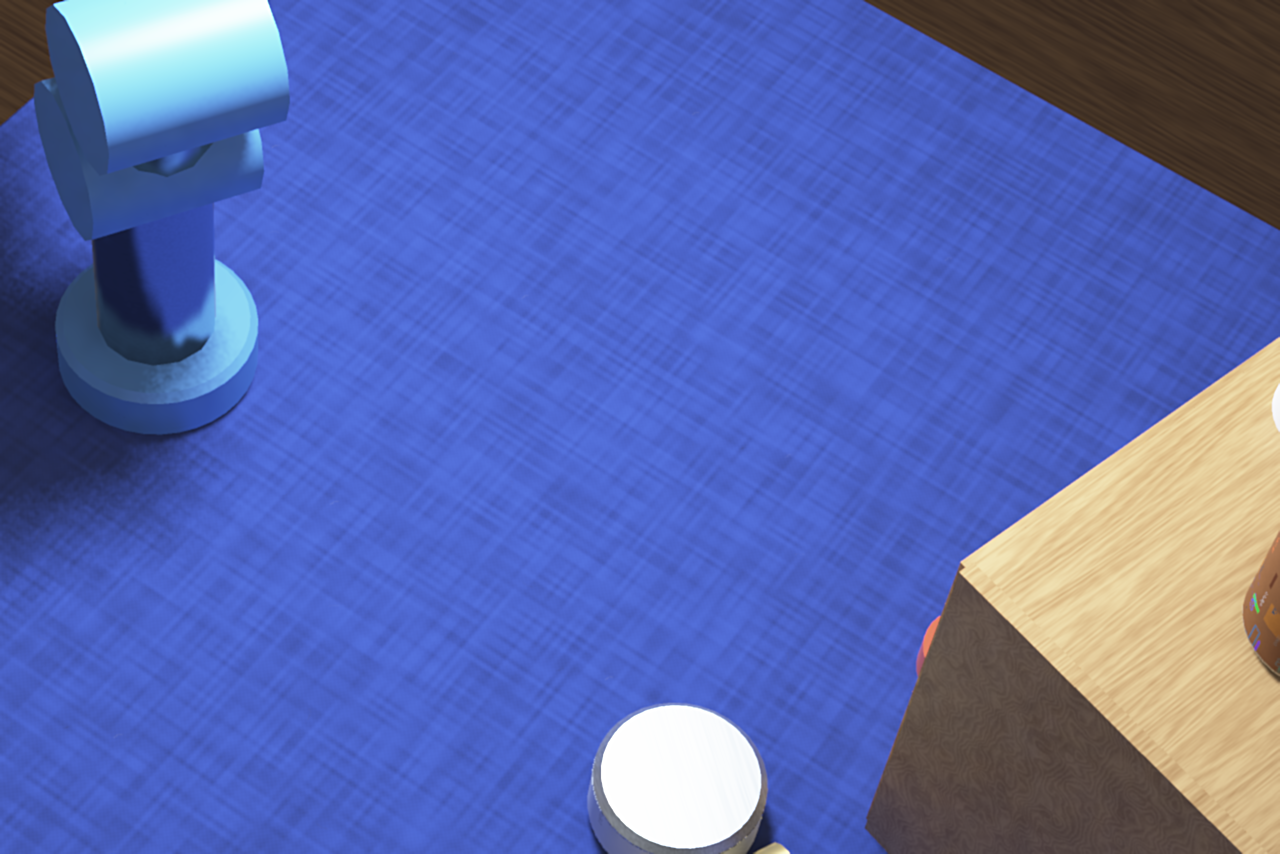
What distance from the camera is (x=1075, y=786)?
1233 millimetres

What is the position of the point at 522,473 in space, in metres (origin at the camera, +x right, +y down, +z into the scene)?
(-0.062, 0.025, 1.511)

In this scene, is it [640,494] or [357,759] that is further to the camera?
[640,494]

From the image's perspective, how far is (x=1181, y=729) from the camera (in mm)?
1188

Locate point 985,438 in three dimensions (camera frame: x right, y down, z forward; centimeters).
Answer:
(18.8, 0.6, 155.8)

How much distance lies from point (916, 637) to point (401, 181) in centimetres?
39.7

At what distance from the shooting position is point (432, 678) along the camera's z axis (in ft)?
4.703

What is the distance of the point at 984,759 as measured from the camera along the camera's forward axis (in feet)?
4.212

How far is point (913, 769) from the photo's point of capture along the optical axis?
134.1 cm

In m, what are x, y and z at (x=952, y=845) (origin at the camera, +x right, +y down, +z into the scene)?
(0.147, 0.197, 1.348)

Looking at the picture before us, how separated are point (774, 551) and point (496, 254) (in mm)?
240

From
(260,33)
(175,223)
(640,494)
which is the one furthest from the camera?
(640,494)

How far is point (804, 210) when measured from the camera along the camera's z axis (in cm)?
163.8

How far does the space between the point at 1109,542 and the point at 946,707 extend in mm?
111

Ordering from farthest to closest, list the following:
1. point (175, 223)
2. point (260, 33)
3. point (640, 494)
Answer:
point (640, 494), point (175, 223), point (260, 33)

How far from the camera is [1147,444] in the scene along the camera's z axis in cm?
127.2

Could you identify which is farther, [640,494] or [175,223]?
[640,494]

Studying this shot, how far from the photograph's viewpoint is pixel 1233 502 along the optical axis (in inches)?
49.57

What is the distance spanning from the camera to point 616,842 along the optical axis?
4.487 ft

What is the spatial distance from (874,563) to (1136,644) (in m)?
0.306

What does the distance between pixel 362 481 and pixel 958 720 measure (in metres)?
0.372

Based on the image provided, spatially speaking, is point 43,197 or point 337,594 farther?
point 43,197

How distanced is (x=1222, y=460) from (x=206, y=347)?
0.535 m
